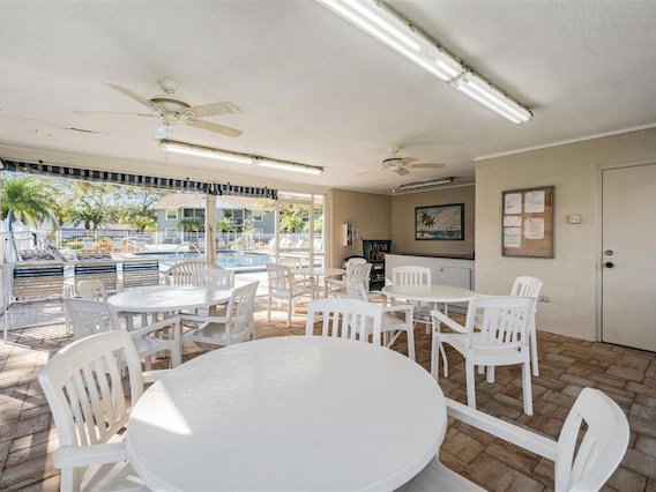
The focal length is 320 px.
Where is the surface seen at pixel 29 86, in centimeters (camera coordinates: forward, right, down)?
(252, -234, -125)

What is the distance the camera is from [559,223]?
13.1 ft

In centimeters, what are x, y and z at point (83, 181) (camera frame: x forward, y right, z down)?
(485, -370, -97)

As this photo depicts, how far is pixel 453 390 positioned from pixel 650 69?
280cm

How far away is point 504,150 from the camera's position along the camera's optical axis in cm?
435

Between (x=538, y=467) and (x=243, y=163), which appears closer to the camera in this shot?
(x=538, y=467)

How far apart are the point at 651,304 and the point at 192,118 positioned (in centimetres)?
500

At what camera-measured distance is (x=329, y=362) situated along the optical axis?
136 cm

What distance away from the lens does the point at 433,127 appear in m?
3.43

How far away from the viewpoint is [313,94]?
266 centimetres

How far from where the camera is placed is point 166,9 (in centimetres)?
169

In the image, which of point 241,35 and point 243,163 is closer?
point 241,35

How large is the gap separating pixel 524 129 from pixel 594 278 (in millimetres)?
1960

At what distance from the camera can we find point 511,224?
4.42 m

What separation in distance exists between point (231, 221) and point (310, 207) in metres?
1.82

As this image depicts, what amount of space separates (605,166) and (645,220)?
72cm

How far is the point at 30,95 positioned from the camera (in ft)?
8.78

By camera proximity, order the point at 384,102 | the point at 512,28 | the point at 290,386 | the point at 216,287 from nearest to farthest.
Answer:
1. the point at 290,386
2. the point at 512,28
3. the point at 384,102
4. the point at 216,287

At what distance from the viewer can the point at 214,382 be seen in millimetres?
1160

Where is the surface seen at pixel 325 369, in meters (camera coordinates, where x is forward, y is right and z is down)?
(1.29, -0.01, 0.50)

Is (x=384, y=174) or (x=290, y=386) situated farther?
(x=384, y=174)

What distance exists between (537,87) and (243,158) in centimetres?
345

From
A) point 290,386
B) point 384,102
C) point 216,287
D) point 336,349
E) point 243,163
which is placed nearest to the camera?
point 290,386
